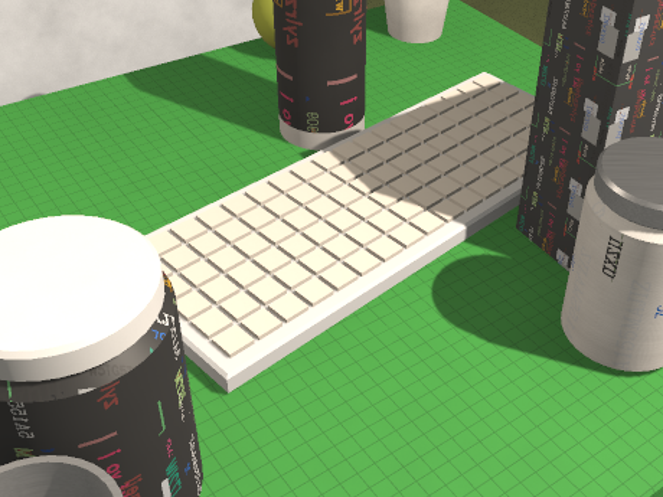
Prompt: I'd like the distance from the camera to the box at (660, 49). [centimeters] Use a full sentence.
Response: The distance between the lens and the box at (660, 49) is 46.4 centimetres.

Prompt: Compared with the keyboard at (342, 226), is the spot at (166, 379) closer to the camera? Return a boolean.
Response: True

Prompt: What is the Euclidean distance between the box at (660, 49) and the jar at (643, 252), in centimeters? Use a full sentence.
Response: The Euclidean distance from the box at (660, 49) to the jar at (643, 252) measures 11.8 centimetres.

